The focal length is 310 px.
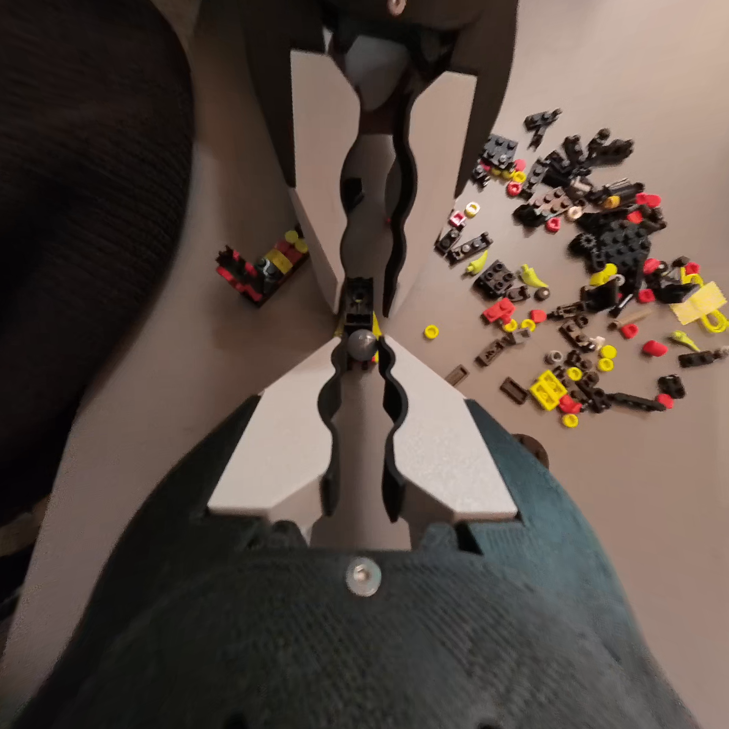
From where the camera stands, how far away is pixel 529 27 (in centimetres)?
21.7

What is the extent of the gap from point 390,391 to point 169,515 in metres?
0.069

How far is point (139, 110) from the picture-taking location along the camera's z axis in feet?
0.517

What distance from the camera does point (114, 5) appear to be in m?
0.162

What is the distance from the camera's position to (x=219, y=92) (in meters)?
0.202

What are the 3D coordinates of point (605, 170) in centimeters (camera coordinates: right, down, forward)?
(16.0, -12.9, 20.3)

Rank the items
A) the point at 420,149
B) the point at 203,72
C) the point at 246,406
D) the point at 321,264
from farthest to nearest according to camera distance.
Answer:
the point at 203,72
the point at 321,264
the point at 420,149
the point at 246,406

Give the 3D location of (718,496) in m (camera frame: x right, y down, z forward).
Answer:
(0.202, 0.076, 0.175)

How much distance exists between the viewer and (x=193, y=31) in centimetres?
20.8

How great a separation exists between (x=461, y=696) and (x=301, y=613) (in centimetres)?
2.3

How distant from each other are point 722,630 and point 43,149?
40.6 cm

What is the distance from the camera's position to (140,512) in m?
0.063

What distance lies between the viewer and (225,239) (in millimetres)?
188

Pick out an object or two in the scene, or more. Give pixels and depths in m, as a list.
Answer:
- build [358, 303]: 0.166 m

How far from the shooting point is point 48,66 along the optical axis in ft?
0.457

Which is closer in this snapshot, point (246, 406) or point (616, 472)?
point (246, 406)

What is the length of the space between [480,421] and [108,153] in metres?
0.201

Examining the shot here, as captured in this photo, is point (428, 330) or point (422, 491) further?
point (428, 330)
